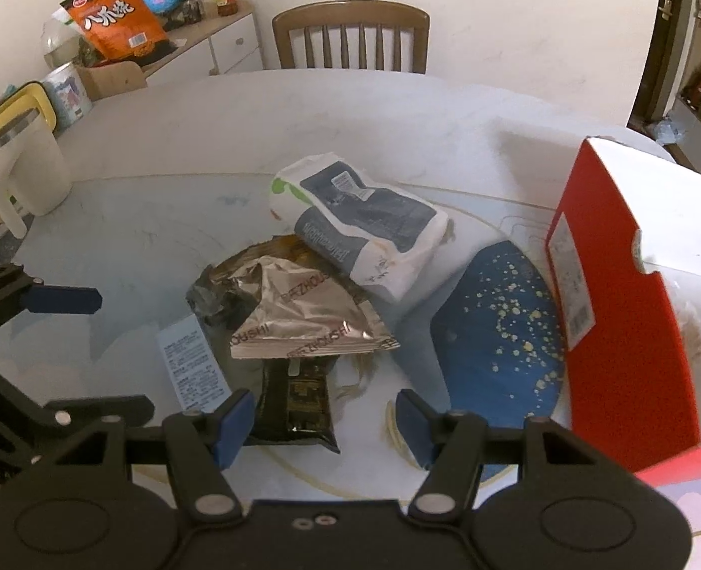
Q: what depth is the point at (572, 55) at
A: 789 millimeters
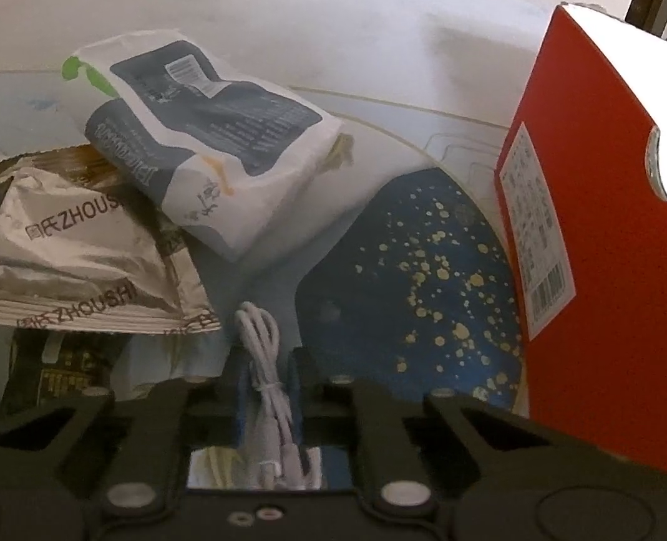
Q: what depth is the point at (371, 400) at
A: 92 millimeters
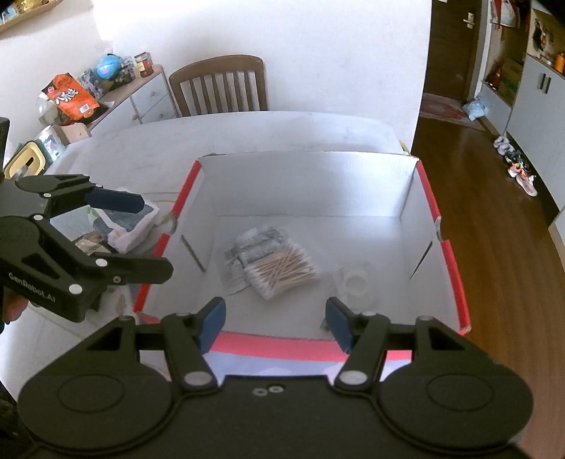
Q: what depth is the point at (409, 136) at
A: 1041 millimeters
